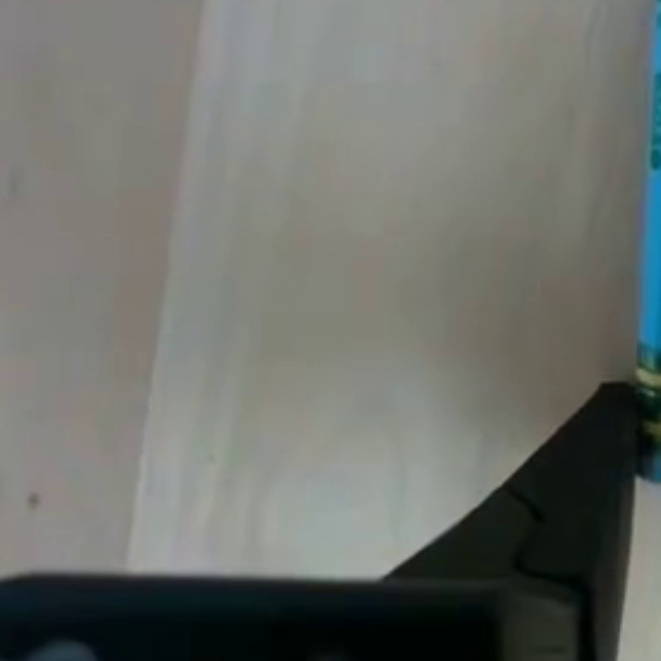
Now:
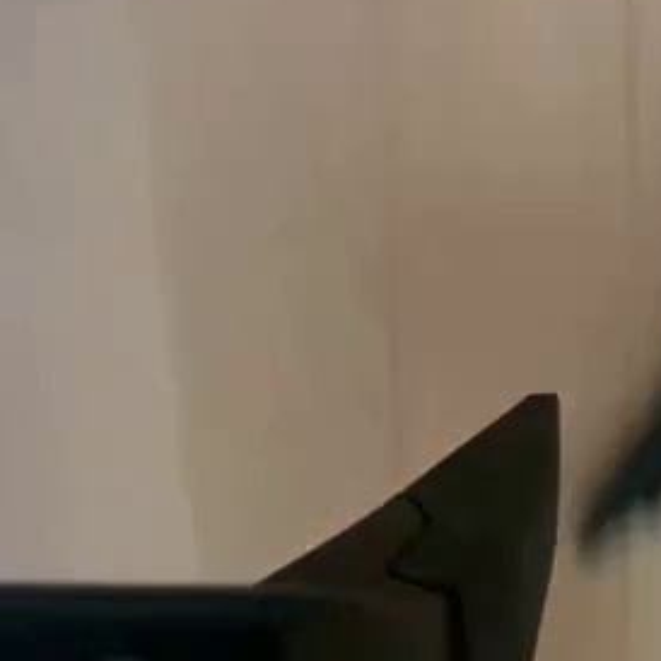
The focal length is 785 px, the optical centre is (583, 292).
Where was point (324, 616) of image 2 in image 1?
on the gripper
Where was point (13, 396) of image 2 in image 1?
out of view
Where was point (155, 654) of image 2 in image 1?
on the gripper
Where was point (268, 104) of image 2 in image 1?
out of view
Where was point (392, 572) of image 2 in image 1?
on the gripper
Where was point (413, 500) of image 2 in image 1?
on the gripper
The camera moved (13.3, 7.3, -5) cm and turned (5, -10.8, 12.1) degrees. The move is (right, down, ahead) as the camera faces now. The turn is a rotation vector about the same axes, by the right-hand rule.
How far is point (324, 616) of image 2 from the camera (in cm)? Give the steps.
Match in image 1: it moves with the camera, so can't triangulate
Estimated depth ≈ 4.1 cm
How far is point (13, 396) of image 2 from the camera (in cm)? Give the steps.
Match in image 1: out of view, so can't triangulate
Estimated depth ≈ 16.5 cm
